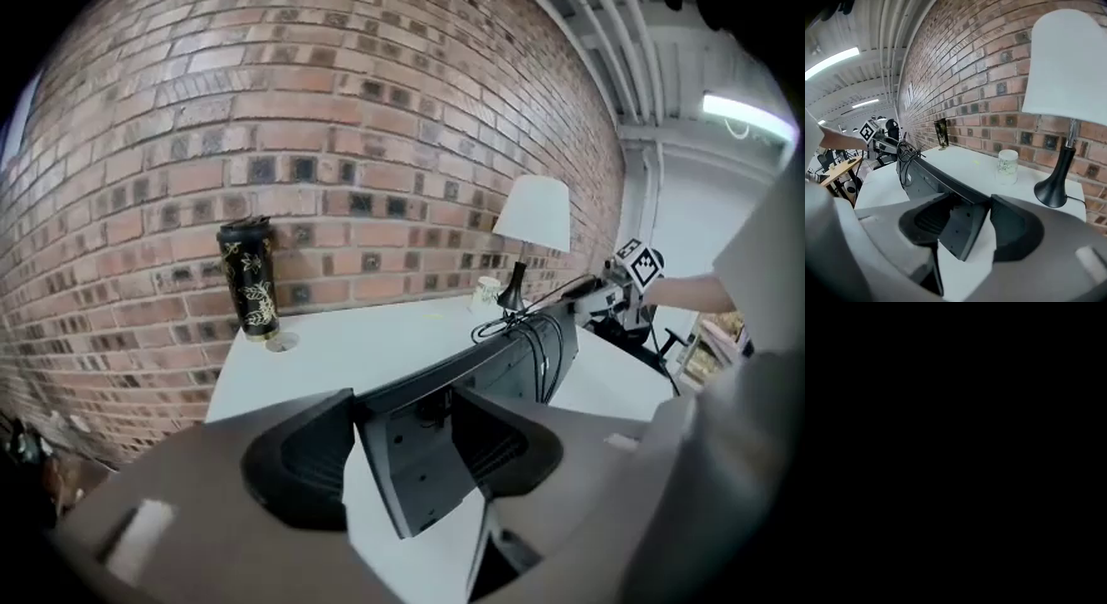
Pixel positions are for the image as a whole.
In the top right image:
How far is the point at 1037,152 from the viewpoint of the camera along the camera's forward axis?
228 mm

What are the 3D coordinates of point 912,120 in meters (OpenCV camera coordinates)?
(-0.865, -0.589, 1.662)

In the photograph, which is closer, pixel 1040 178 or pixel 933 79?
pixel 1040 178

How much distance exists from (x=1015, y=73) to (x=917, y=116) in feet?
4.481

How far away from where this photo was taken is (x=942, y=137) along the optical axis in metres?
0.611

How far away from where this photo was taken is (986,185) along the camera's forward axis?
0.242m

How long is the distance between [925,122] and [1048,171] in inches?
46.52

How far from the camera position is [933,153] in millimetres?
572

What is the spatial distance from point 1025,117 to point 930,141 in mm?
1041

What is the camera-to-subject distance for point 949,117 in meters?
0.599

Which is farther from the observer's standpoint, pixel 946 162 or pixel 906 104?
pixel 906 104

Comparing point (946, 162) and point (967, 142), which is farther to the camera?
point (967, 142)

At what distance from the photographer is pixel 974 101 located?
384mm

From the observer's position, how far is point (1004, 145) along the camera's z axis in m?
0.332

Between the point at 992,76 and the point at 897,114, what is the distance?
5307 millimetres

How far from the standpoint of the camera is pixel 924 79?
0.742m

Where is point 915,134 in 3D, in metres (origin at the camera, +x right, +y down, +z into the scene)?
(-0.889, -0.344, 1.868)

